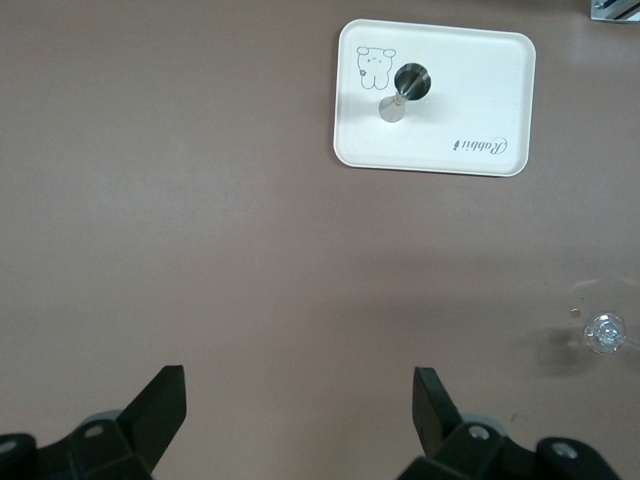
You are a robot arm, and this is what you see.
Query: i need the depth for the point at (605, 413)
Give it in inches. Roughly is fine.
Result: The camera is 26in from the point at (605, 413).
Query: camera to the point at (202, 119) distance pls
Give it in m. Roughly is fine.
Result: That's 0.58m.
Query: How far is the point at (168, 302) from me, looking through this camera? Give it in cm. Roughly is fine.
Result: Roughly 60cm from the viewpoint.
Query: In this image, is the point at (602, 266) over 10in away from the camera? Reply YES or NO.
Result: YES
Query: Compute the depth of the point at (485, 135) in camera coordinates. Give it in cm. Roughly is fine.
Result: That's 61cm.
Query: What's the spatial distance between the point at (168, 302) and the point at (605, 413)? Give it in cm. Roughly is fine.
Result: Close to 75cm.
